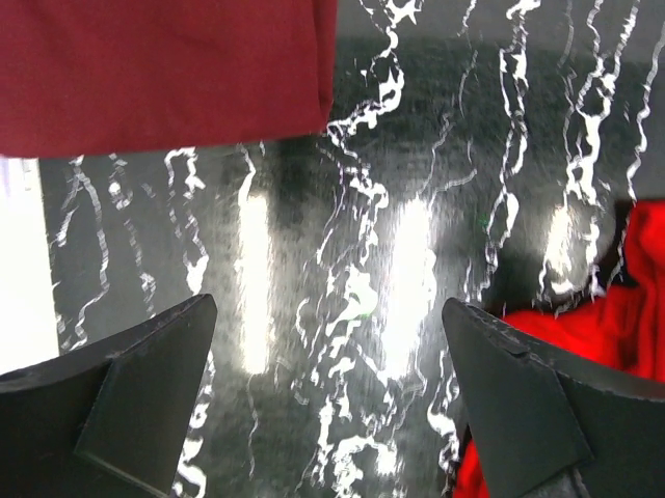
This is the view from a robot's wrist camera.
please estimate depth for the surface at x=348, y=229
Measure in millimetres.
303
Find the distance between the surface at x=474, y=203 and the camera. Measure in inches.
11.9
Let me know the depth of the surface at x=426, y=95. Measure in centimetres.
28.2
